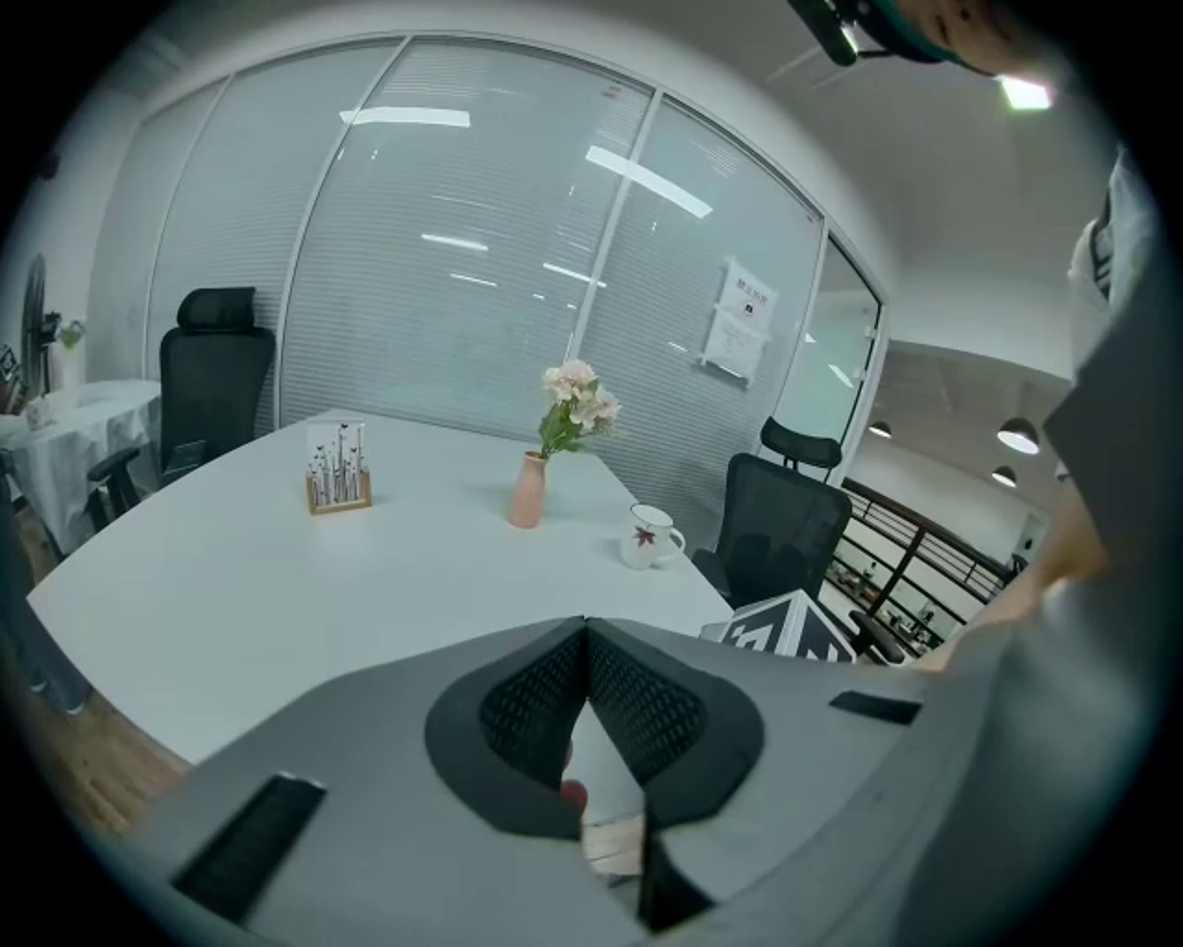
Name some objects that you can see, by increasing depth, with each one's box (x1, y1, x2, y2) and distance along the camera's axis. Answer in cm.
1. pink flower: [543, 368, 575, 403], 41.7 cm
2. pink flower: [558, 359, 597, 388], 42.1 cm
3. pink flower: [571, 388, 621, 433], 43.1 cm
4. white mug: [621, 503, 686, 570], 43.2 cm
5. pink vase: [508, 451, 547, 529], 48.1 cm
6. black office chair: [693, 455, 852, 609], 88.6 cm
7. black office chair: [760, 416, 843, 470], 94.1 cm
8. white paper sign: [702, 259, 778, 379], 110.8 cm

